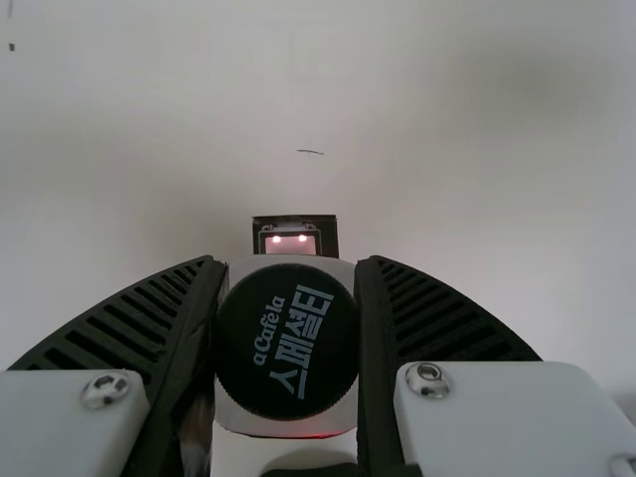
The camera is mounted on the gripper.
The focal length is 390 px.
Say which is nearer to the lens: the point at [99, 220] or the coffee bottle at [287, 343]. The coffee bottle at [287, 343].
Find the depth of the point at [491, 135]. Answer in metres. ~0.375 m.
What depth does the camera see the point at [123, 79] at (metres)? ~0.325 m.
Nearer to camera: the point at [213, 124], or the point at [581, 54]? The point at [213, 124].
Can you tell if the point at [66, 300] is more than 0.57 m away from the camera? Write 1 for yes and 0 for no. 0
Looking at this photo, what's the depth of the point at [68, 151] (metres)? ~0.309 m.
